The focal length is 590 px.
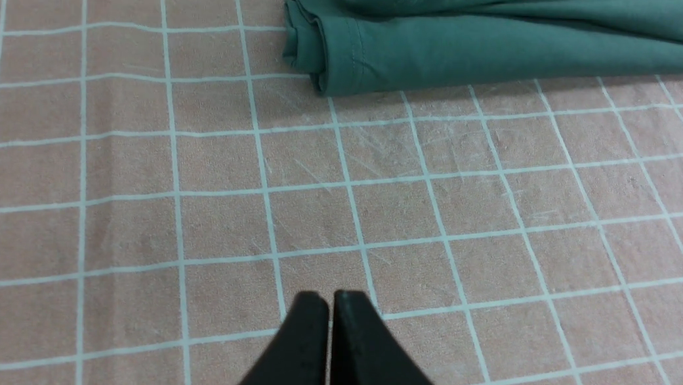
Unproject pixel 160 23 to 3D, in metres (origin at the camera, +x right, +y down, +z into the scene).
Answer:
(-0.115, -0.107, 0.371)

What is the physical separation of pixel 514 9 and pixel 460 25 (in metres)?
0.041

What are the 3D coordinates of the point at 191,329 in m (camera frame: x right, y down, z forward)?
(-0.072, 0.066, 0.283)

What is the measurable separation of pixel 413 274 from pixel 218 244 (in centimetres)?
10.5

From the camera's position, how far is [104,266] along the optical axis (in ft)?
0.951

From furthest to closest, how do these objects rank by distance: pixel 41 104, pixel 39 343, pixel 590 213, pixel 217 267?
pixel 590 213 > pixel 41 104 > pixel 217 267 > pixel 39 343

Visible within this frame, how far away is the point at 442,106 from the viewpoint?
379 mm

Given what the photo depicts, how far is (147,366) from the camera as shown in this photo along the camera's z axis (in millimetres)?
272

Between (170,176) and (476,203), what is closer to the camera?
(170,176)

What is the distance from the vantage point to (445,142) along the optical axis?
36.6cm

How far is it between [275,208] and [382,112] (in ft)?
0.317

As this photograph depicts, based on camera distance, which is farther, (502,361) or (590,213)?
(590,213)

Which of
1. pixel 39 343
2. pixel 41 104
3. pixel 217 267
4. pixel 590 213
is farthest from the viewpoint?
pixel 590 213

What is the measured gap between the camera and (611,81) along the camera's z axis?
418mm

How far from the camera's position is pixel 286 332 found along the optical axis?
9.6 cm

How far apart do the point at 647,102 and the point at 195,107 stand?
0.995ft

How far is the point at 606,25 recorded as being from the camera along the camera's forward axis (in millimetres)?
394

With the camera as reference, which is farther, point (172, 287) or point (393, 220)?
point (393, 220)

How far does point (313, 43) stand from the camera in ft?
1.133

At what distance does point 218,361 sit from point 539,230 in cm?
19.4

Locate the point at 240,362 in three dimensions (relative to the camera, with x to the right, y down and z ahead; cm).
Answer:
(-4.8, 8.0, 28.1)

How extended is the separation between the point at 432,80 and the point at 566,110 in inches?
3.93

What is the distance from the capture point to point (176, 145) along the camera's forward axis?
331mm
